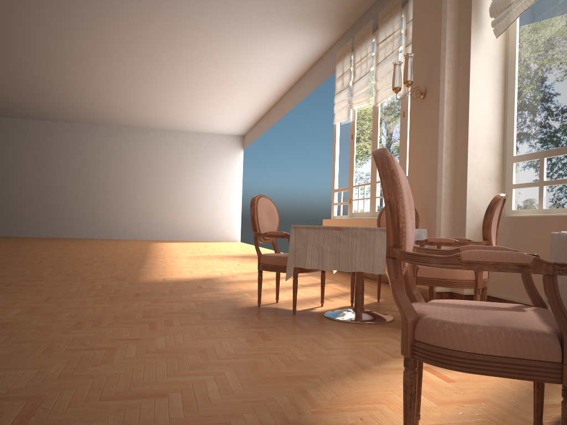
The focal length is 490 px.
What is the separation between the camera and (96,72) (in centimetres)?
1109

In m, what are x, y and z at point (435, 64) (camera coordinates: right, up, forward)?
(1.37, 1.39, 4.42)

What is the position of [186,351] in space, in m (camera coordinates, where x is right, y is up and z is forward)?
(-0.51, -0.69, 2.56)

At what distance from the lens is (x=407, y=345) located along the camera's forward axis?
1.38 m

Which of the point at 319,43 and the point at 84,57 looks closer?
the point at 319,43

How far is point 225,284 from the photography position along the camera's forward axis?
5.40 m

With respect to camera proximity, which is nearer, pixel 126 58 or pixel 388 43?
pixel 388 43

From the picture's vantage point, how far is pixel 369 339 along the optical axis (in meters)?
2.96

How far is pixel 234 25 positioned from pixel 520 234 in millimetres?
6177

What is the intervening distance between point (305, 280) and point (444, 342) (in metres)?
4.76

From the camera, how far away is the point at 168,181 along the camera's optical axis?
1776cm

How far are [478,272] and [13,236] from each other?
1691cm

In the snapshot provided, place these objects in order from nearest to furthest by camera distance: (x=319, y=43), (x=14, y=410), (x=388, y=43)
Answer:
(x=14, y=410) < (x=388, y=43) < (x=319, y=43)

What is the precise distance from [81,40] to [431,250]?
924 centimetres

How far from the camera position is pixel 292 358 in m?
2.48

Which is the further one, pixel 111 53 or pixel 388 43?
pixel 111 53

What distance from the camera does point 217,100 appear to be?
43.6 ft

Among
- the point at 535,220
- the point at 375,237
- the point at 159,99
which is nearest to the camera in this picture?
the point at 375,237

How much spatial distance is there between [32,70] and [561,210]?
11.3 m

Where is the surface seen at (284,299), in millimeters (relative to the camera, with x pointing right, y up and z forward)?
(8, -736, 4448)

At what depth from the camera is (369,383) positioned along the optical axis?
83.4 inches

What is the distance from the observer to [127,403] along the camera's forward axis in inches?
70.8

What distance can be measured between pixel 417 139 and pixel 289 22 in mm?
4337
